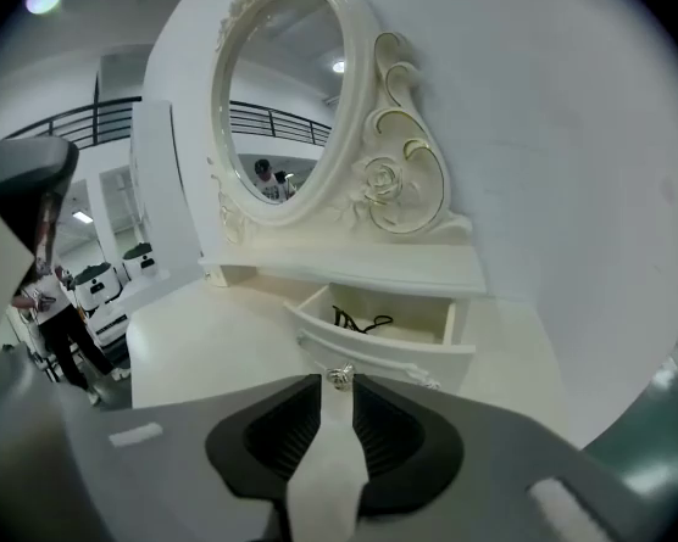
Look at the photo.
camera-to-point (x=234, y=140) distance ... 44.6 centimeters
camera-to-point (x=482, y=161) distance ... 18.7 centimeters
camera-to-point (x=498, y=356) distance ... 15.8 centimeters
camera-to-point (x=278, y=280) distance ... 46.2 centimeters
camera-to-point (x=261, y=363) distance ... 20.8 centimeters
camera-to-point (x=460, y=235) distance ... 21.9 centimeters
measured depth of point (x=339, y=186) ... 29.1 centimeters
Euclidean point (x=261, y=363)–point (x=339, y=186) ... 29.0 centimeters
